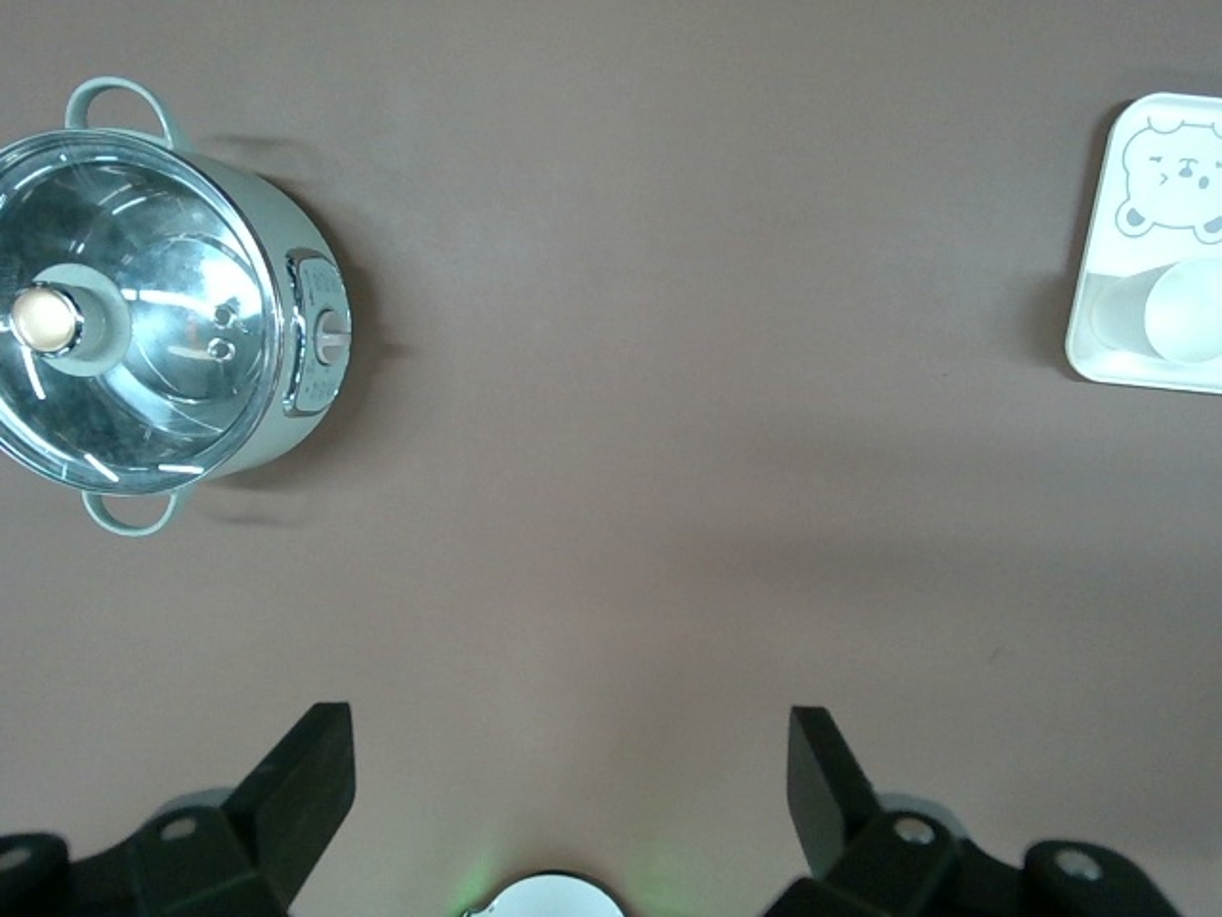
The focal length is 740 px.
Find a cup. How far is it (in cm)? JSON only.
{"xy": [1188, 312], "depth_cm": 50.9}
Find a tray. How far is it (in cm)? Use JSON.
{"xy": [1089, 352], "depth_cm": 59.8}
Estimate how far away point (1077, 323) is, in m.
0.596
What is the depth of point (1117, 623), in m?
0.653
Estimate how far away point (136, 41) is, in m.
0.587
